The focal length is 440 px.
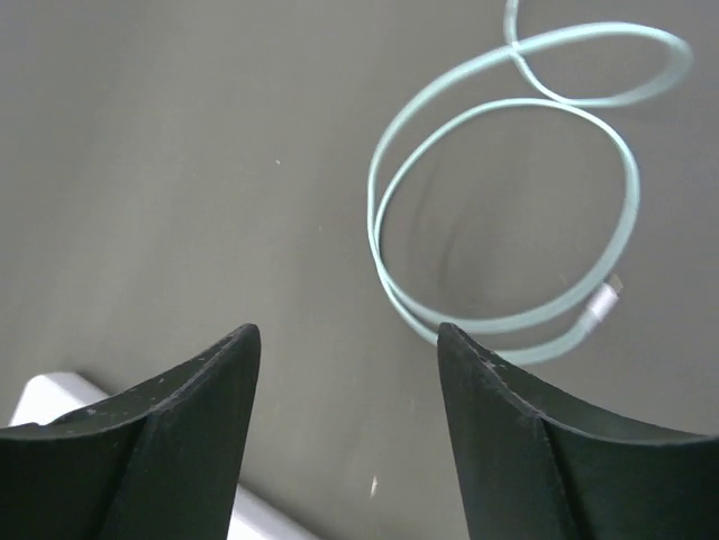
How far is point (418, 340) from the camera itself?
254mm

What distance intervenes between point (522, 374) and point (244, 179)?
25.5cm

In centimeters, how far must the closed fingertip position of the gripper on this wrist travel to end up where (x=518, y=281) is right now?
13.0

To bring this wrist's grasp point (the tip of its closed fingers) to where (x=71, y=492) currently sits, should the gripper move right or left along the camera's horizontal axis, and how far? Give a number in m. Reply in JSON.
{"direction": "left", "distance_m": 0.032}

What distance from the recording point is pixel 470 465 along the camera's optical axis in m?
0.109

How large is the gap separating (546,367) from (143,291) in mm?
275

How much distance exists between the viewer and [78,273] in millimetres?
344

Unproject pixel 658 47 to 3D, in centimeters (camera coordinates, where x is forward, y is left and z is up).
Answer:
(23.5, -16.1, 12.2)

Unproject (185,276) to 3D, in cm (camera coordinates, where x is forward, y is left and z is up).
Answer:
(31.2, 12.3, -0.2)

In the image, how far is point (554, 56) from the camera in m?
0.251

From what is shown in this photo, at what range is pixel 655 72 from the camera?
234mm

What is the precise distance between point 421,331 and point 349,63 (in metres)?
0.183

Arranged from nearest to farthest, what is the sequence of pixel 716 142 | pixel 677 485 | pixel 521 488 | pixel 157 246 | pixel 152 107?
pixel 677 485, pixel 521 488, pixel 716 142, pixel 157 246, pixel 152 107

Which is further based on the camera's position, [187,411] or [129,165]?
[129,165]

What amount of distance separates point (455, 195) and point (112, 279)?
10.24 inches

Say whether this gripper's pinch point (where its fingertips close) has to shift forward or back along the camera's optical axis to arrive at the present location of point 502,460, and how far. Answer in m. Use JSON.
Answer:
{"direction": "back", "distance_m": 0.064}

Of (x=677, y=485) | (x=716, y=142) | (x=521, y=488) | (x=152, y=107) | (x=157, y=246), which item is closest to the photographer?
(x=677, y=485)

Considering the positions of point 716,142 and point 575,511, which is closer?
point 575,511

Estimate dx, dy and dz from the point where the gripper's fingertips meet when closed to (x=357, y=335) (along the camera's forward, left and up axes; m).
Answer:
(0.117, -0.003, -0.017)

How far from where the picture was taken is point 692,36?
230 mm

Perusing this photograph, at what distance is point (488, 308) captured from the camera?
244mm

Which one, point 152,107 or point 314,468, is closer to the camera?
point 314,468

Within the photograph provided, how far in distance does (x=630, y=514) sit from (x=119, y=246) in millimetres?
360

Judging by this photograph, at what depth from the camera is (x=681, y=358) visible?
21.3 centimetres

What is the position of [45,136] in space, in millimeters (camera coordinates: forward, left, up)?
(379, 274, 119)

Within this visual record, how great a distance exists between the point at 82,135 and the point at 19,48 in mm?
133

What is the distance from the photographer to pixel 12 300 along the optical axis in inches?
14.32
